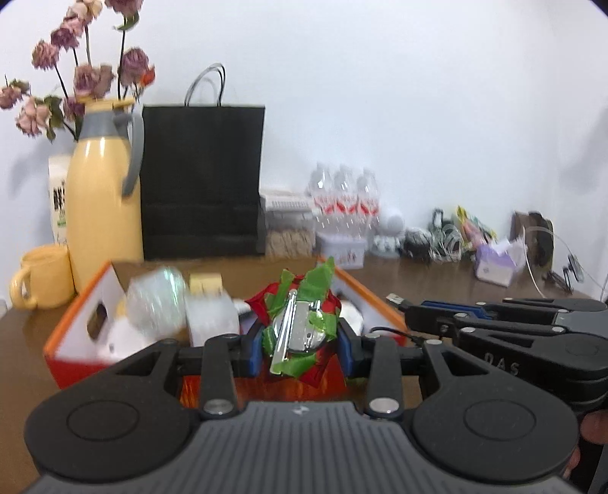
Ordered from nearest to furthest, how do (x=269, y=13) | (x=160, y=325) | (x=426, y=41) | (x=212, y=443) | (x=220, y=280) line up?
(x=212, y=443), (x=160, y=325), (x=220, y=280), (x=269, y=13), (x=426, y=41)

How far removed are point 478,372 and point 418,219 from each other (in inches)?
32.69

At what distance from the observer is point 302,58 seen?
1.933 ft

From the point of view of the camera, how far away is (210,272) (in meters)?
0.403

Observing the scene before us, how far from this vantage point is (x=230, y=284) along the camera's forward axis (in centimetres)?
42.0

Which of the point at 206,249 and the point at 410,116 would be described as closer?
the point at 206,249

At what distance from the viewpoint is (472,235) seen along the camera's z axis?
80.4 centimetres

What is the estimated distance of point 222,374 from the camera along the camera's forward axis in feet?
0.246

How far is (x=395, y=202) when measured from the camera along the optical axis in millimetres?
787

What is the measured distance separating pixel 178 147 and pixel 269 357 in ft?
1.636

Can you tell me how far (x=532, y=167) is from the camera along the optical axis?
948mm

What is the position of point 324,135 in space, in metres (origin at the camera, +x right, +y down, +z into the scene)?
(0.056, -0.297, 0.671)

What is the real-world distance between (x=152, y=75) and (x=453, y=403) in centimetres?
50.5

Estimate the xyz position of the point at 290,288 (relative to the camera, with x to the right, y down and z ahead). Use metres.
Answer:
(-0.006, 0.018, 0.145)

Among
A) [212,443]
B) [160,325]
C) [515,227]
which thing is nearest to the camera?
[212,443]

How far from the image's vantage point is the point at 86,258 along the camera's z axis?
13.79 inches

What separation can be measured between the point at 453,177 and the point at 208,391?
0.968 m

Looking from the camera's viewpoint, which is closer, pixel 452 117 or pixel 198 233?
pixel 198 233

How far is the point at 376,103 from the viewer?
2.229 ft

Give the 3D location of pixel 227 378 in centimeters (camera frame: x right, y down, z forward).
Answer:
(-2.1, 3.5, 7.3)

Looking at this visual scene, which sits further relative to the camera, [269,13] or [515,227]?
[515,227]

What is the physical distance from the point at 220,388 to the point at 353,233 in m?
0.648

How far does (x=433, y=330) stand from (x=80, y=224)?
0.467 meters
